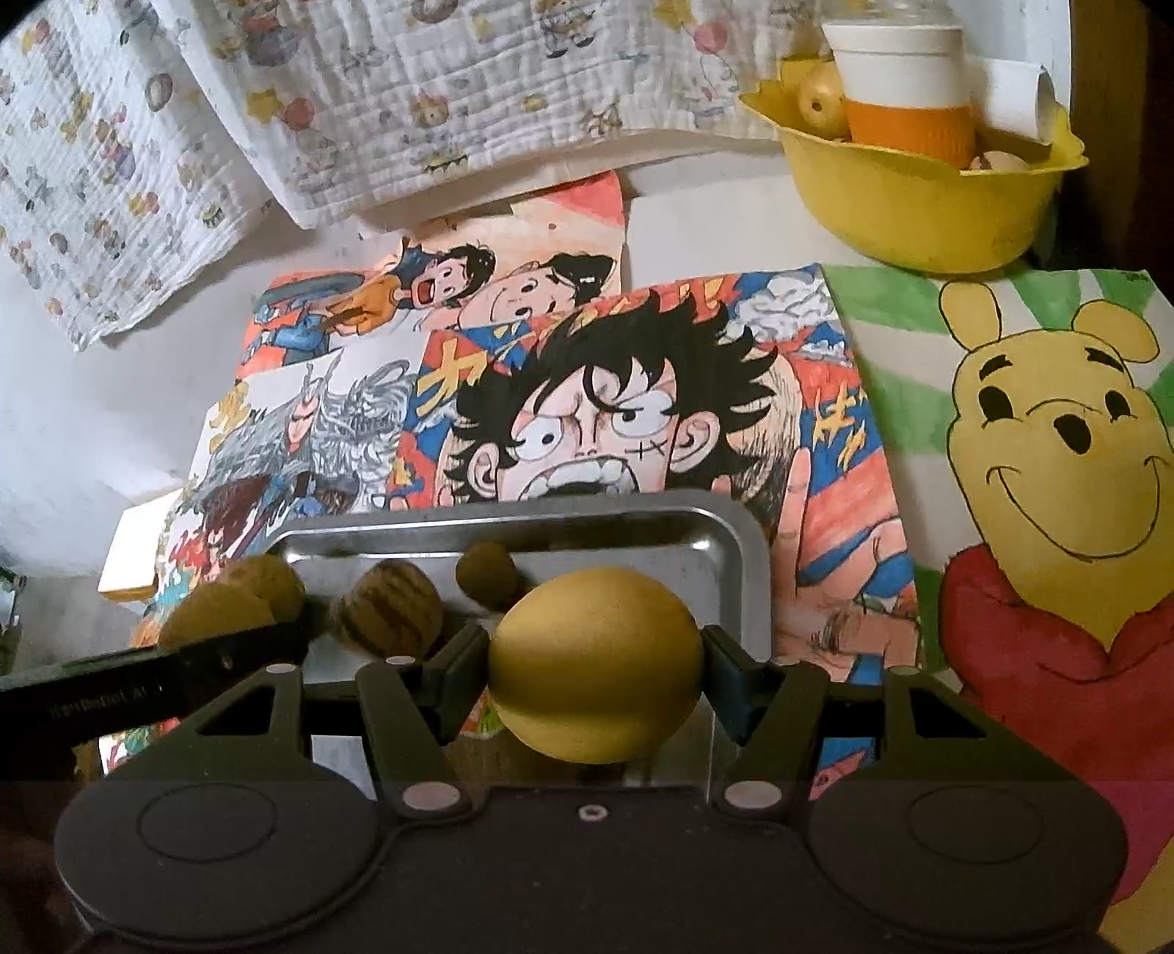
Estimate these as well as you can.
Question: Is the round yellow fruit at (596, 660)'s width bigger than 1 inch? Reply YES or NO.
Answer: YES

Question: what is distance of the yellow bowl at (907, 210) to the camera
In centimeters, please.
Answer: 22.0 centimeters

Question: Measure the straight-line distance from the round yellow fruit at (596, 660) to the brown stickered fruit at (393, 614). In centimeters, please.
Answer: 13.1 centimeters

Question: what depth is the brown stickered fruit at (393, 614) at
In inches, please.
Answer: 8.5 inches

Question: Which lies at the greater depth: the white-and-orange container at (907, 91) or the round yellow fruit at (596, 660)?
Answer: The white-and-orange container

